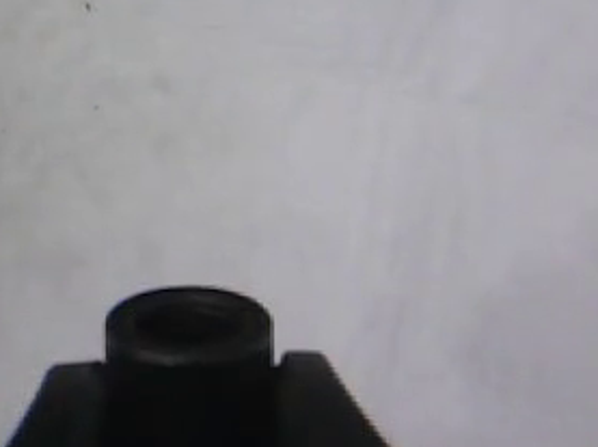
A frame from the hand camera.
Say the depth of the point at (458, 197).

It's 34.1 cm away.

The point at (547, 167) — depth?

Around 34.6 cm.

I wonder if the point at (139, 314) is further away from the camera than the point at (3, 327). True or false?

False

Let me know the depth of the point at (188, 137).

Maybe 34.1 cm.

Along the viewing direction, how far away is the point at (72, 134)?

It's roughly 33.9 cm from the lens.

Work out how far the point at (39, 78) is from the camera's viewpoint.

34.4 cm, roughly.

Find the distance between the point at (3, 327) and the point at (547, 167).

Roughly 17.7 cm in a straight line.

Now find how far the point at (139, 314) is from the point at (188, 137).

They're about 23.6 cm apart.

